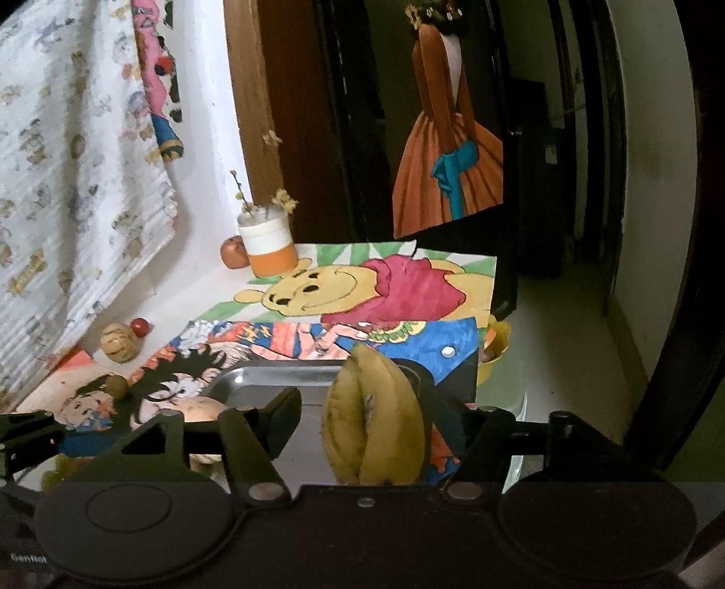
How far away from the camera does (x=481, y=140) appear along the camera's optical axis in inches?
40.12

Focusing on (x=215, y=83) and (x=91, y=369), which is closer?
(x=91, y=369)

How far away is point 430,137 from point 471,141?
0.21m

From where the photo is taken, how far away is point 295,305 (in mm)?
447

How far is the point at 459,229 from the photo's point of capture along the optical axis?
1.08 m

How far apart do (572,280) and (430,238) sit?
123.6 centimetres

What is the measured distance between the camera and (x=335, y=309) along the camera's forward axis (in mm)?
419

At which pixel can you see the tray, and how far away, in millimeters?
[272, 376], 307 millimeters

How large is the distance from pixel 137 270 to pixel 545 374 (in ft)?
4.24

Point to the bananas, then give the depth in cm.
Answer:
[376, 422], 19.1 cm

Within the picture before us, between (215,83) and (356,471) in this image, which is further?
(215,83)

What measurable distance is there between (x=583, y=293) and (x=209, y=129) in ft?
5.99

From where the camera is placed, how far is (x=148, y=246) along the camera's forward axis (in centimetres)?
45.5

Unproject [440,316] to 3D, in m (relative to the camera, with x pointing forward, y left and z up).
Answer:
(0.370, -0.082, -0.003)

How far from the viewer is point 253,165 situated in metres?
0.57

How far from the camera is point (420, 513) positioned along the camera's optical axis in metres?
0.05

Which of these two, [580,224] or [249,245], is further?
[580,224]

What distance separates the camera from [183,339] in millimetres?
403

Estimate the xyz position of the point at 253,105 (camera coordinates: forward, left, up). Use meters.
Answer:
(0.509, 0.205, 0.379)
